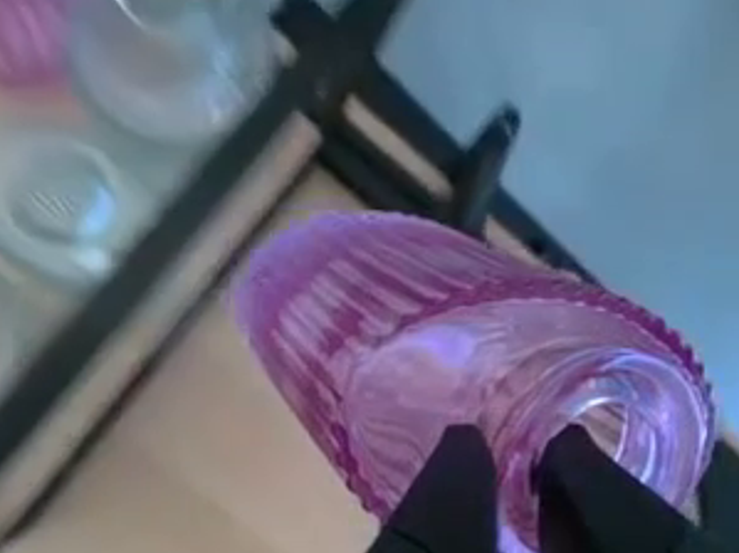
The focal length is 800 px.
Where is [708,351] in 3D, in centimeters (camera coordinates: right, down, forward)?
(57.7, 12.8, 132.7)

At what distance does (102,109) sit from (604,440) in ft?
0.784

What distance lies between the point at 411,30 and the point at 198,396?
106.8 centimetres

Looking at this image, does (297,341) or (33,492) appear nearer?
(297,341)

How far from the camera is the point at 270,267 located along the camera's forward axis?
16.5 centimetres

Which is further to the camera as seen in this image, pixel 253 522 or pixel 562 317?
pixel 253 522

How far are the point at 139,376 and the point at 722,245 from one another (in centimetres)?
124.8

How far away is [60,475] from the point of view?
13.04 inches

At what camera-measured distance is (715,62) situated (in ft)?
4.661

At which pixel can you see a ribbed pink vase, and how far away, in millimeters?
[465, 371], 117 millimeters

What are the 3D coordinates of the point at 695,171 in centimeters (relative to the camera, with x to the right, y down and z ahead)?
(56.8, -18.2, 137.9)

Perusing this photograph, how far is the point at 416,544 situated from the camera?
0.071 m

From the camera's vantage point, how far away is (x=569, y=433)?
0.101m

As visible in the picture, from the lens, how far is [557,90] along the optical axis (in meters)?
1.349

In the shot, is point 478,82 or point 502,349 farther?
point 478,82

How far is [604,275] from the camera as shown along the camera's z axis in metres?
1.311

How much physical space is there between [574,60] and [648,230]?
31.3cm

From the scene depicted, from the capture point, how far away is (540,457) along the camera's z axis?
9.4 centimetres
